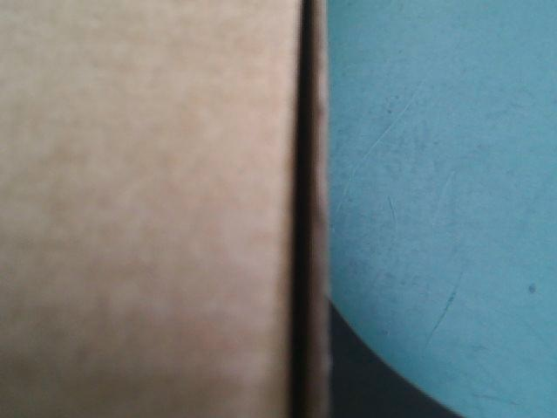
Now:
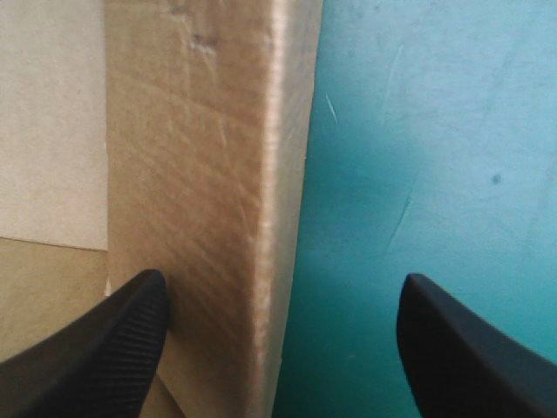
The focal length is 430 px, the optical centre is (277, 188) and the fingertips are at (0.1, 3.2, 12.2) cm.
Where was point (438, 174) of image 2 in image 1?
[480, 276]
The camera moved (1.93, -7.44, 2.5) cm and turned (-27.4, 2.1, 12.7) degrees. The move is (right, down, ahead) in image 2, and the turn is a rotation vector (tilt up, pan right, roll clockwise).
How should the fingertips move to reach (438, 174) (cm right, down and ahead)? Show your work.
Match in image 1: (480, 276)
Lens distortion: small
Corrected for the turn = (480, 276) rotated by (27.4, -2.1, -12.7) degrees = (460, 21)
Disparity in y = 21 - 174 = -153 px
Pixels from centre = 21 - 188 = -167 px
Depth = (focal length * move down - pixels from centre * move ahead) / disparity = (430 * (-7.44) - (-167) * 2.5) / (-153) = (-3199.2 - (-417.5)) / (-153) = -2781.7 / (-153) = 18.2 cm
Right of the camera = (x - centre x) * depth / focal length = (438 - 277) * 18.2 / 430 = 6.8 cm
Down from the camera = (y - centre y) * depth / focal length = (174 - 188) * 18.2 / 430 = -0.6 cm
From the fingertips = (right, down, depth) - fingertips = (6.8, -0.6, 18.2) - (0.1, 3.2, 12.2) = (6.7, -3.8, 6.0) cm
If I closed now, would that point be between the fingertips? no
